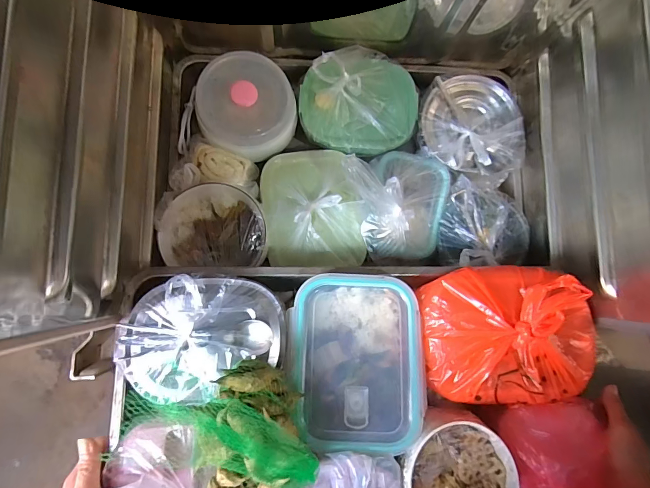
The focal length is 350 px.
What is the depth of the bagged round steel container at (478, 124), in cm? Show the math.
Edge pixels: (480, 75), (481, 186)
Physical span ≈ 17.9 cm
Span in pixels = sqrt((481 - 480)^2 + (186 - 75)^2) = 111 px
Distance from the camera = focal length * physical span / span in pixels = 350 * 17.9 / 111 = 56.4 cm
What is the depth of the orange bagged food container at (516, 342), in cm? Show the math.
Edge pixels: (422, 334), (595, 334)
Physical span ≈ 20.0 cm
Span in pixels = 595 - 422 = 173 px
Distance from the camera = focal length * physical span / span in pixels = 350 * 20.0 / 173 = 40.5 cm
